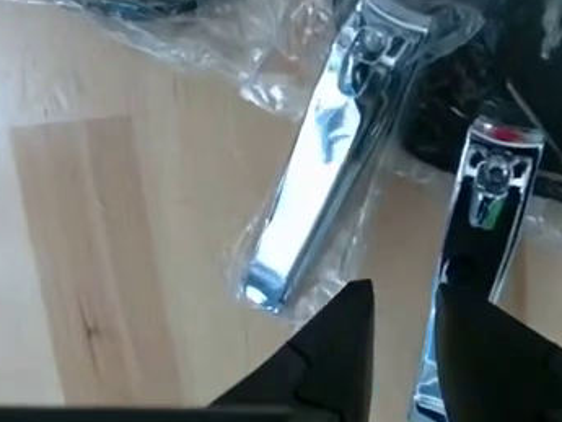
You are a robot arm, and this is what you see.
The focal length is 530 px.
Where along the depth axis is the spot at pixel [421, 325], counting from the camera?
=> 12.7 centimetres.
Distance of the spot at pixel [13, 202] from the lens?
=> 16.0 centimetres.
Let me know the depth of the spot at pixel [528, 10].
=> 9.4 centimetres.
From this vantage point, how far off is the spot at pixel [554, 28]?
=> 9.4 centimetres.
